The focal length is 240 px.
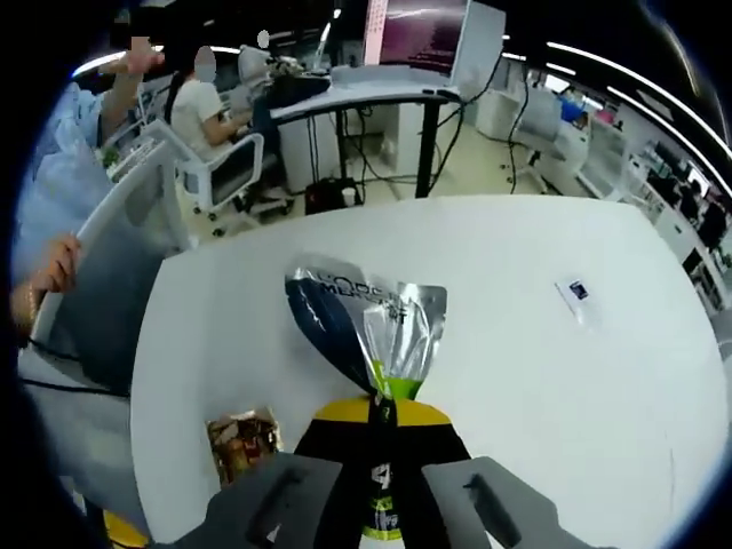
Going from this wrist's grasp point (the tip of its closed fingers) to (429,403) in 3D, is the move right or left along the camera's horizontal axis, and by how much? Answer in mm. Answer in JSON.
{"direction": "right", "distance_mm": 22}

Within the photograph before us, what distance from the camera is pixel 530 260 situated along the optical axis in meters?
0.233

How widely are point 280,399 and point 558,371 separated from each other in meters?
0.223

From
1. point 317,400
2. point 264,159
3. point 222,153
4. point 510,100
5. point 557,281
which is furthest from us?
point 510,100

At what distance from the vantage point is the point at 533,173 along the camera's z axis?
173.1cm

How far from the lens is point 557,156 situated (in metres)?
1.481

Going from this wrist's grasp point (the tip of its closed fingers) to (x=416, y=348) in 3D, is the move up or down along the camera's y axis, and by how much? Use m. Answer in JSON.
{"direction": "up", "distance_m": 0.025}

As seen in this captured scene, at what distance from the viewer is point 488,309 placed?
196mm

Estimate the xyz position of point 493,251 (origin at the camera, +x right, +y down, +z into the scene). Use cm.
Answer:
(12.0, -3.8, 23.9)

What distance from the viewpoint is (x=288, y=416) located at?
14.1cm

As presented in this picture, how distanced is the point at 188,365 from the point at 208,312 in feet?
0.183

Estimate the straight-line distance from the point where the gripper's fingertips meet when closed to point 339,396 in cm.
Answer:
5.1

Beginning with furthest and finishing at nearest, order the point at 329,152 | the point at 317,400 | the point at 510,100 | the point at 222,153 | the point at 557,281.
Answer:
the point at 510,100, the point at 329,152, the point at 222,153, the point at 557,281, the point at 317,400

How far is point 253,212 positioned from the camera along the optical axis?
4.398ft

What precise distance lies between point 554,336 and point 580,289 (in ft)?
0.290

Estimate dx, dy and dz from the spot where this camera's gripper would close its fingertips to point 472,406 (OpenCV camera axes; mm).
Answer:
(53, 29, 19)

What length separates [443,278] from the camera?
0.706 ft

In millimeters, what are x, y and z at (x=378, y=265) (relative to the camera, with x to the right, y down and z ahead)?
(-3, -19, 223)

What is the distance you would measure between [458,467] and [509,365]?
13.4cm

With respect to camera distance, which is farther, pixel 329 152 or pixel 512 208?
pixel 329 152

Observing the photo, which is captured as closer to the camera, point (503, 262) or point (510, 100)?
point (503, 262)

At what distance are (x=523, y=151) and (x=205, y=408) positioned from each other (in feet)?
9.463

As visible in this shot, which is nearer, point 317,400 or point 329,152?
point 317,400

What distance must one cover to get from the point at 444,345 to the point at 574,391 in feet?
0.430

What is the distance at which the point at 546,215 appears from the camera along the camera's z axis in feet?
0.961

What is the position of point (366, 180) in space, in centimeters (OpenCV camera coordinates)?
(-10.7, -77.1, 163.1)

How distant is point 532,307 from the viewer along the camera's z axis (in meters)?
0.196
